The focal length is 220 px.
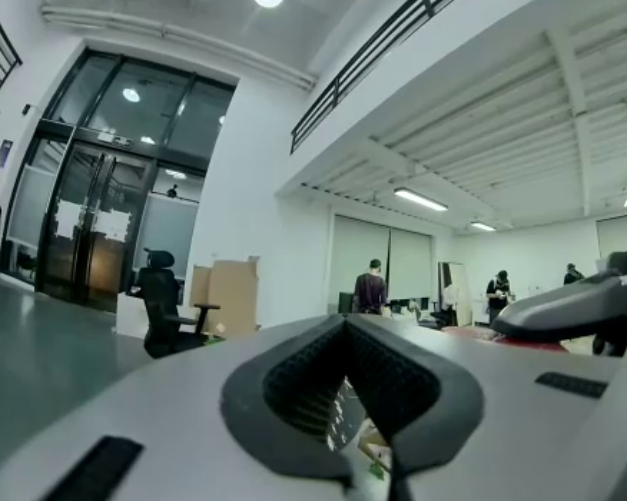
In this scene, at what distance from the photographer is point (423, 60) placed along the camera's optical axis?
939mm

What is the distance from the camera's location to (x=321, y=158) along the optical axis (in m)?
2.287

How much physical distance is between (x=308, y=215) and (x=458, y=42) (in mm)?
3459

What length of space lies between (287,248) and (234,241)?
897mm

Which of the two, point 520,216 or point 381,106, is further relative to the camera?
point 520,216

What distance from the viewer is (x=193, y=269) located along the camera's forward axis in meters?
3.141

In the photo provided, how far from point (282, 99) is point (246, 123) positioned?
99.0 centimetres

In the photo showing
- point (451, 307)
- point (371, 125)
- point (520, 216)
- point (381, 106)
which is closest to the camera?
point (381, 106)

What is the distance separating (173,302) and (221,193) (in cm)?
203.8

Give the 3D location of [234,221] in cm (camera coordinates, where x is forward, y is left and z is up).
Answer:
(341.9, 128.7, 44.7)

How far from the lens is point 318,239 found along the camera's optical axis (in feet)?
13.434

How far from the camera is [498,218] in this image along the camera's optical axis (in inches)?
149.76

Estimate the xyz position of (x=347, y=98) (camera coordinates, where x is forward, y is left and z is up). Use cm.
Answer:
(176.5, -30.1, 148.5)

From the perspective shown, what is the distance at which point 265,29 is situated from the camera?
110.08 inches

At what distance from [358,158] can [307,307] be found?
8.844ft

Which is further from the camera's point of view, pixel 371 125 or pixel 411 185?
pixel 411 185

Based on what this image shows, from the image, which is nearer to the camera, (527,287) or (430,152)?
(430,152)

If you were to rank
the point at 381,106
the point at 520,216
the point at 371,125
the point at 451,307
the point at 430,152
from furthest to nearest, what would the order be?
the point at 451,307 → the point at 520,216 → the point at 430,152 → the point at 371,125 → the point at 381,106

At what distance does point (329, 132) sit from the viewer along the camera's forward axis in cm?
200.5

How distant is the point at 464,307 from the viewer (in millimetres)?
5151

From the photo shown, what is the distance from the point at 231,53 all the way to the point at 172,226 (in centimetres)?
333.4

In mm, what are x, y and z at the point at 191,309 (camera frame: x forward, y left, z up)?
(2555, 1502, -760)

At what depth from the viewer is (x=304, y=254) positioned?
3.954 metres
